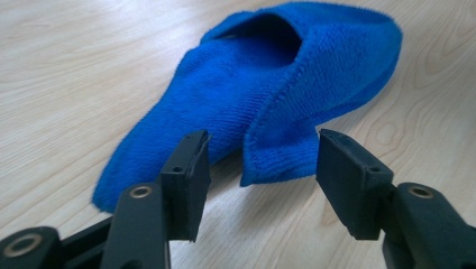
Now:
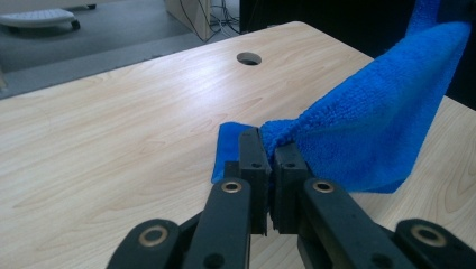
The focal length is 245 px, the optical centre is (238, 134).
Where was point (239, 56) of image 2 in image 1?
out of view
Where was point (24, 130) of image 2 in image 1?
out of view
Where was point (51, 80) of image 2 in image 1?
out of view
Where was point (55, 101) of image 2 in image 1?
out of view
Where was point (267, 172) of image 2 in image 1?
on the gripper
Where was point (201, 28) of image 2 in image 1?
out of view
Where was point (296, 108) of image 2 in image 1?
out of view
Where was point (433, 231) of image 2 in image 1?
on the gripper
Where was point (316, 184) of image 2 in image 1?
on the gripper
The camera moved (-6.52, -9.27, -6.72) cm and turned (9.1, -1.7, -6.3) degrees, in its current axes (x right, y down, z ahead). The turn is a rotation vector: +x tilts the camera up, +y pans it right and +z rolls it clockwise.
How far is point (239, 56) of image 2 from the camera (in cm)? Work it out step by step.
In image 1: out of view, so can't triangulate
Depth by eye ≈ 47.7 cm
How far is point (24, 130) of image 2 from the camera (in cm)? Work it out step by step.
In image 1: out of view, so can't triangulate
Depth by eye ≈ 29.8 cm
